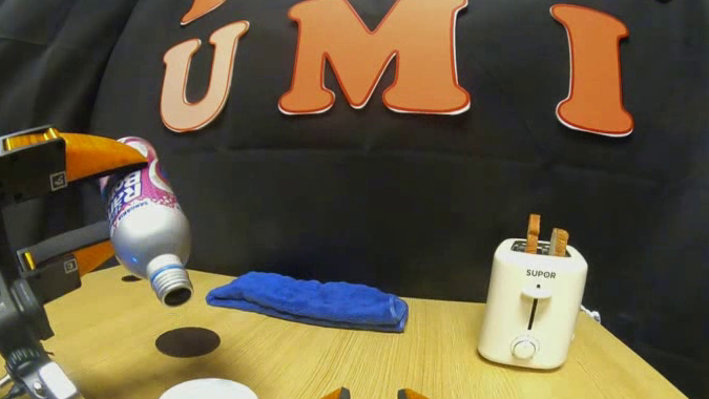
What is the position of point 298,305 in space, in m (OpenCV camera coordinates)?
(-0.092, 0.191, 0.512)

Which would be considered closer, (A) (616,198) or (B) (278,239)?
(A) (616,198)

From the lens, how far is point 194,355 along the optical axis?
0.356m

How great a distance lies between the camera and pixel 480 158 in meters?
0.534

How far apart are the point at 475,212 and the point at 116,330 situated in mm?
632

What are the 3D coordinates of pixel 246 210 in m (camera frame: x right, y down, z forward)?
(-0.231, 0.022, 0.695)

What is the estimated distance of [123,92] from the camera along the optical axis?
0.823 metres

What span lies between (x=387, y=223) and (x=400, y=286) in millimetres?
141

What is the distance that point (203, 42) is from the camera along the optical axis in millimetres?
715

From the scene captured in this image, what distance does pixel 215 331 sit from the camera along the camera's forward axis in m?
0.438

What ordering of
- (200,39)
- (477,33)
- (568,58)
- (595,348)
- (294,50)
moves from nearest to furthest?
1. (595,348)
2. (568,58)
3. (477,33)
4. (294,50)
5. (200,39)

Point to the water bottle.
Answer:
(148, 227)

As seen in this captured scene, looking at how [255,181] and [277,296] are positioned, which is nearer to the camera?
[277,296]

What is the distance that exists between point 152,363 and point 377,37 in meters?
0.690

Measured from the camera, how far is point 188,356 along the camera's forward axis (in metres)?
0.350

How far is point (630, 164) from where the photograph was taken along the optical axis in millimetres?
426

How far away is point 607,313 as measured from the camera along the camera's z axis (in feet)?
1.510

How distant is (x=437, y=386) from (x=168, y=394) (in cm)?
28.0
